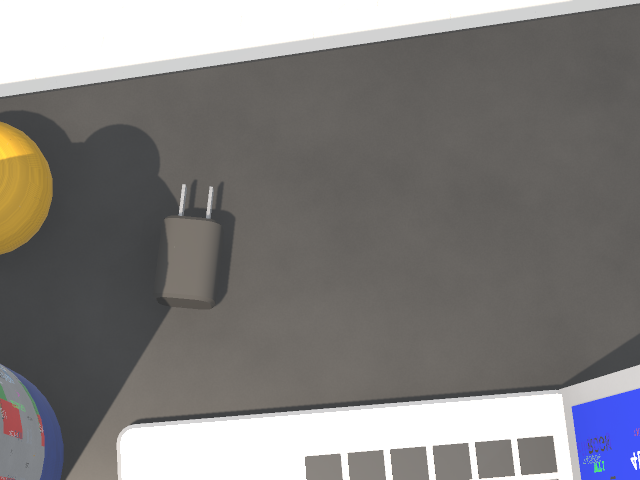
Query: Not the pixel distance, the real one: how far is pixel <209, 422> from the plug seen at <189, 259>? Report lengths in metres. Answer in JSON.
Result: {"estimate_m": 0.073}
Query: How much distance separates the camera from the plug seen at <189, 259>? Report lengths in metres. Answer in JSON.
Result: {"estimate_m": 0.521}
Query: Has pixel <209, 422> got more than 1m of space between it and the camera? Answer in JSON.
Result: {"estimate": false}
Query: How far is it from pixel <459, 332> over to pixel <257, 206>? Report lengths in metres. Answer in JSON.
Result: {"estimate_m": 0.113}
